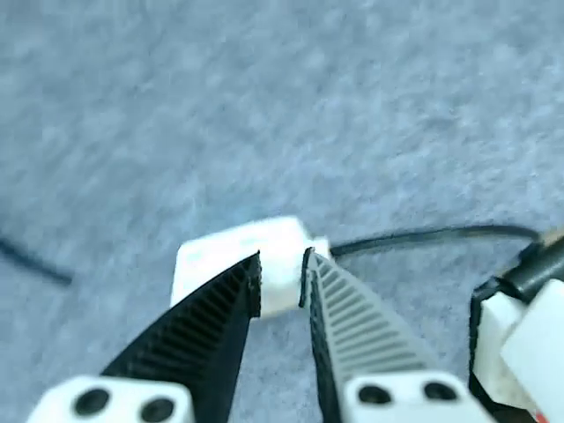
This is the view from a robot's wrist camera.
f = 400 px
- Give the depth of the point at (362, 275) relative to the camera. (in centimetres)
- The camera is 17.5 cm from the point at (362, 275).
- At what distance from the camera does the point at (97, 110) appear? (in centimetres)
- About 13.3 cm from the camera.
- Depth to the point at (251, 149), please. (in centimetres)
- 14.5 cm from the camera.
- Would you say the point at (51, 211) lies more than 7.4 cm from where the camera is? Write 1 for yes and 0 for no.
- 1
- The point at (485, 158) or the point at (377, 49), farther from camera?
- The point at (485, 158), it's more distant.
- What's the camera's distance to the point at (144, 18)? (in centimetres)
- 12.2 cm, roughly.
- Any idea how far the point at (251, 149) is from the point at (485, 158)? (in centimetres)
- Roughly 9.2 cm in a straight line.
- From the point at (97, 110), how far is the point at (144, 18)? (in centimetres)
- The distance is about 3.4 cm.
